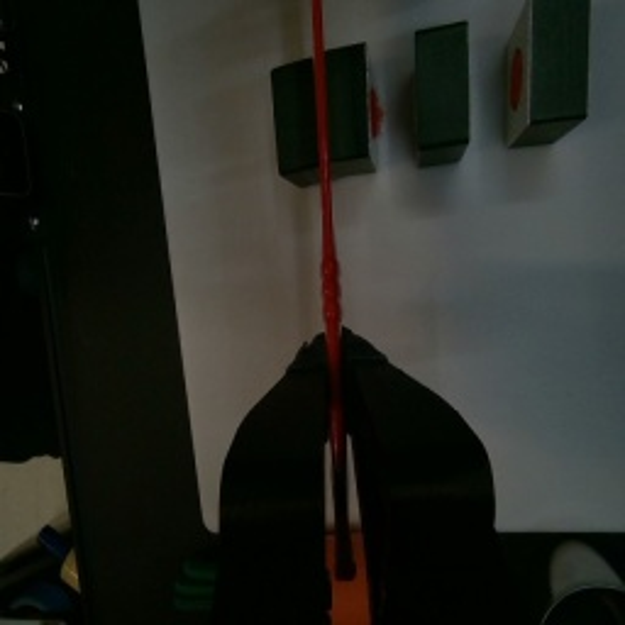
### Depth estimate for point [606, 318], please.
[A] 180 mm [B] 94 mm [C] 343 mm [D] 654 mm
[A]

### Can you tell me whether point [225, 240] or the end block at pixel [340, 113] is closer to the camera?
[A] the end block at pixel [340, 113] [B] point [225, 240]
[A]

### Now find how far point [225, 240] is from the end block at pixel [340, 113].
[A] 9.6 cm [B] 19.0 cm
[A]

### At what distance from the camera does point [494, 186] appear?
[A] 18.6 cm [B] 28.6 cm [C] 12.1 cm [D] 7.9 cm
[A]

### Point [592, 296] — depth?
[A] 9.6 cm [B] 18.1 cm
[B]

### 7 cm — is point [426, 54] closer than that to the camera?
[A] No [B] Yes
[A]

